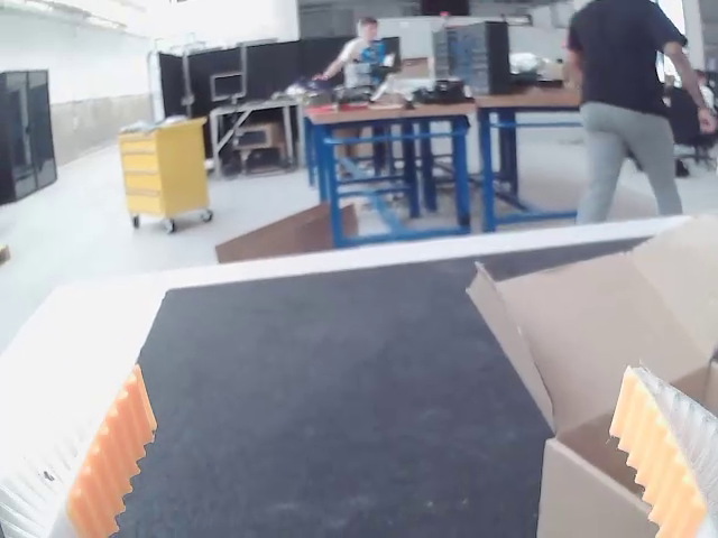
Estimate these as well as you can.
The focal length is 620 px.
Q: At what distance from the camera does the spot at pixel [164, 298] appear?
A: From the lens, the spot at pixel [164, 298] is about 91 cm away.
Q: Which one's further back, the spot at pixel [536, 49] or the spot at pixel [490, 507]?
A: Checking the spot at pixel [536, 49] against the spot at pixel [490, 507], the farther from the camera turns out to be the spot at pixel [536, 49].
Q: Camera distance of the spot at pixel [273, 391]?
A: In this image, the depth of the spot at pixel [273, 391] is roughly 62 cm.
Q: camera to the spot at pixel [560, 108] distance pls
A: Measured from the camera, the spot at pixel [560, 108] is 282 cm away.
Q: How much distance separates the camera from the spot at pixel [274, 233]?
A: The range from the camera to the spot at pixel [274, 233] is 299 cm.
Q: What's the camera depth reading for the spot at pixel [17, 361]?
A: In camera coordinates, the spot at pixel [17, 361] has a depth of 70 cm.
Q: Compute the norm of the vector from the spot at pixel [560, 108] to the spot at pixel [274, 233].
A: The spot at pixel [560, 108] and the spot at pixel [274, 233] are 153 cm apart.
